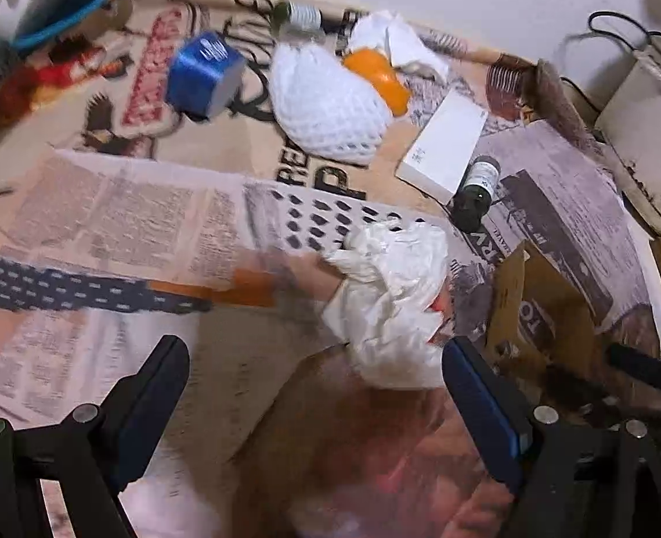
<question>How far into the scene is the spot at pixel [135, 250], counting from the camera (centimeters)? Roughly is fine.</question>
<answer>20</answer>
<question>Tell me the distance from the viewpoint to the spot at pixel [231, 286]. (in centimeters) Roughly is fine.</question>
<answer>21</answer>
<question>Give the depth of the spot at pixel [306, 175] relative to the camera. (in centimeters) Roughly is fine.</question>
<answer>26</answer>
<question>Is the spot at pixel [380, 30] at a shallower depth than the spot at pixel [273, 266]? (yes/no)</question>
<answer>No</answer>
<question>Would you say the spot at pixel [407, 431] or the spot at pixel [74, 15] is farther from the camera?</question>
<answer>spot at pixel [74, 15]</answer>
